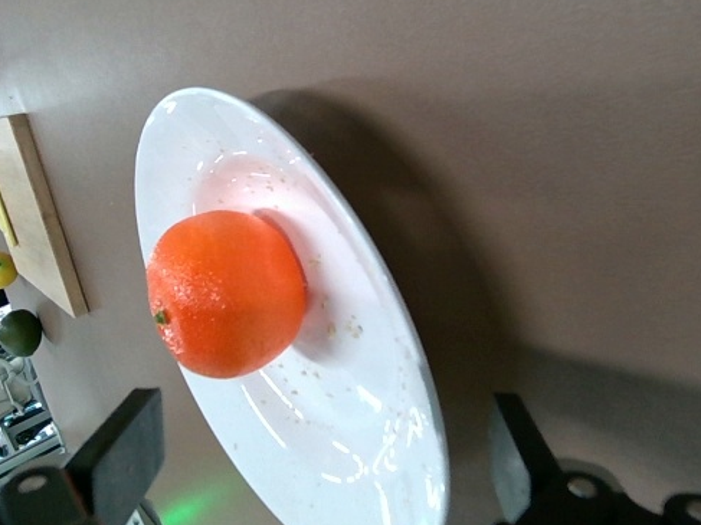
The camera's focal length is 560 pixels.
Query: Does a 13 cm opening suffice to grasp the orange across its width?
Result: yep
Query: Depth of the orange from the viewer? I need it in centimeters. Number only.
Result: 22.5
